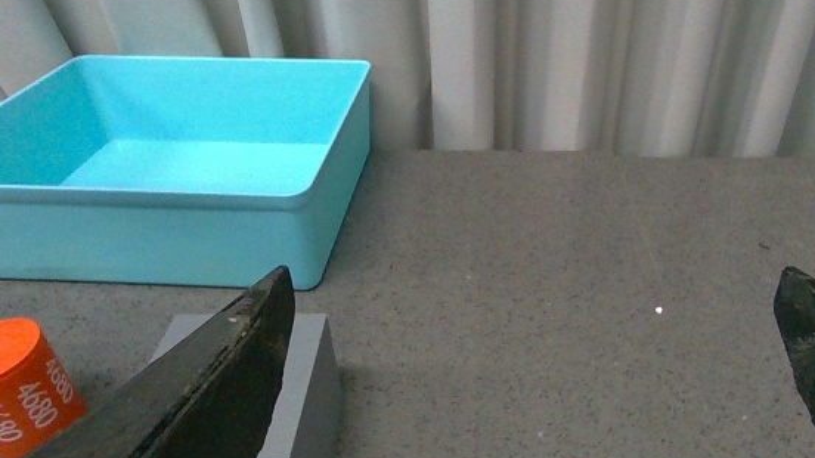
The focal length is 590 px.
Prompt: By how much should the gripper move forward to bring its tips level with the orange cylinder, in cm? Answer in JSON.
Response: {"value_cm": 13.2}

Prompt: Where's the orange cylinder relative to the claw, left or right? Answer in JSON.
Response: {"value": "left"}

Prompt: up or down in the cam view to aim at the orange cylinder
Answer in JSON.
Response: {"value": "down"}

